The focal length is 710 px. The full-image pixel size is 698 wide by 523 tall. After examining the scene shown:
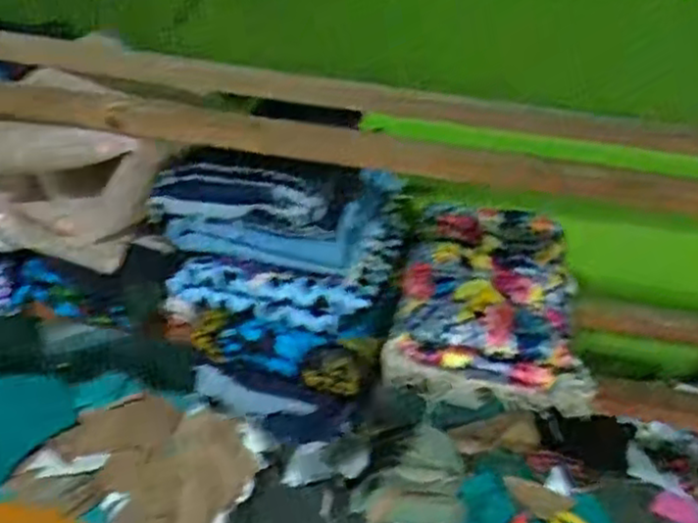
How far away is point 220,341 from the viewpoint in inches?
26.79

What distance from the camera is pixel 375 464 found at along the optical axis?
0.899 metres

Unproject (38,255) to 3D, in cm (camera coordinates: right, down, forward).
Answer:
(-31.4, -0.6, 72.0)

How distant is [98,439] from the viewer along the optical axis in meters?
0.975

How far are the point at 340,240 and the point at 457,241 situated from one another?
8.50 inches

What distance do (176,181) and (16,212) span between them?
17.7 centimetres

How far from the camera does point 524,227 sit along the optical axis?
844 mm

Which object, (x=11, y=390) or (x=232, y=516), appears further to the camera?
(x=11, y=390)

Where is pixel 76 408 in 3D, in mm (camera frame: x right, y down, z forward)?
(-382, 207, 1000)

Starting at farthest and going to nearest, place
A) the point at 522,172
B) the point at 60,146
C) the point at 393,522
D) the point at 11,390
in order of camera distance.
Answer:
the point at 522,172 > the point at 11,390 > the point at 393,522 > the point at 60,146

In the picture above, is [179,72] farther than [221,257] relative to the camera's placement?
Yes

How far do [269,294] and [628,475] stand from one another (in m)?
0.601

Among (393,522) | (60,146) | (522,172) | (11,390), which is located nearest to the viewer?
(60,146)

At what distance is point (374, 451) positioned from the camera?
0.905 m

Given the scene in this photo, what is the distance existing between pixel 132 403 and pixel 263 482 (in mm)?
238

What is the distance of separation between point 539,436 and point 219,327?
0.550 meters

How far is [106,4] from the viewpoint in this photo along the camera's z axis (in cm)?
89.7

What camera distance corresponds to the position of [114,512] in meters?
0.869

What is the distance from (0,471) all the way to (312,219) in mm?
569

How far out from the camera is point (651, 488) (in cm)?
95.5

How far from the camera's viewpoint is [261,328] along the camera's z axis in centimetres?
68.3

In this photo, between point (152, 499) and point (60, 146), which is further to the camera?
point (152, 499)

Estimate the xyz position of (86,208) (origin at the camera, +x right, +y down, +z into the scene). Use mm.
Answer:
(-263, -54, 715)
